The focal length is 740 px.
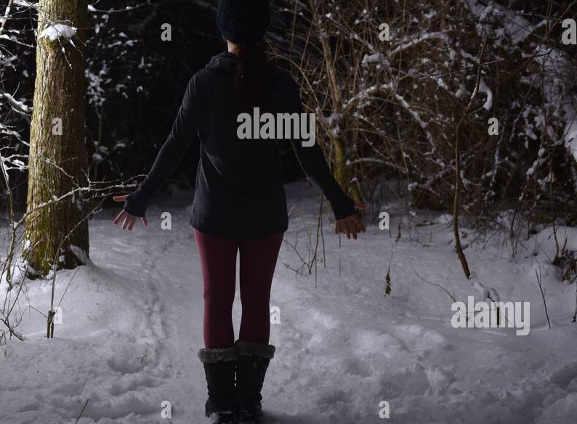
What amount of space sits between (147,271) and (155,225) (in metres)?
2.46

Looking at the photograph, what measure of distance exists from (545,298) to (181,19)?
6438 mm

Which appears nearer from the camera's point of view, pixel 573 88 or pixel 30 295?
pixel 30 295

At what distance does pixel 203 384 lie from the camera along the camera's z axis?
4369 millimetres

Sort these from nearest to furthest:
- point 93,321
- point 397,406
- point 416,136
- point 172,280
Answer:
point 397,406
point 93,321
point 172,280
point 416,136

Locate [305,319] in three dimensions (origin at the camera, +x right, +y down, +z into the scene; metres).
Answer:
(0.12, 0.78, 5.51)

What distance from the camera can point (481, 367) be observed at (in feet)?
14.1

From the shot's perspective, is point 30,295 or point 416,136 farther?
point 416,136

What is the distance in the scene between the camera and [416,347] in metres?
4.81

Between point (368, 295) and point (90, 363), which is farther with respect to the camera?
point (368, 295)

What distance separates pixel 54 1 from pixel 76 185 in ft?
5.02

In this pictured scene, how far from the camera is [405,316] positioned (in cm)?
574

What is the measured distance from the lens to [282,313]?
224 inches

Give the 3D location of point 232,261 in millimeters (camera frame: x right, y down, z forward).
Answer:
(-270, 232, 3564)

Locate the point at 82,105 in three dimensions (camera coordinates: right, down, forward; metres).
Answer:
(-1.75, -0.90, 6.22)

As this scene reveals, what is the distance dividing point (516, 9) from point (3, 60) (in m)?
5.25

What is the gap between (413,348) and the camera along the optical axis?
189 inches

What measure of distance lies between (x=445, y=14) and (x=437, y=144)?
1.40 m

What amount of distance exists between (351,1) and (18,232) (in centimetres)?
462

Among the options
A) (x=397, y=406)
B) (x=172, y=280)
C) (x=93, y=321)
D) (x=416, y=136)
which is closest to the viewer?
(x=397, y=406)

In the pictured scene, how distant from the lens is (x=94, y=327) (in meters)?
5.19

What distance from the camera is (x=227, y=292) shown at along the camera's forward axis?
3.58 m

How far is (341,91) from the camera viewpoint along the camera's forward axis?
27.8ft
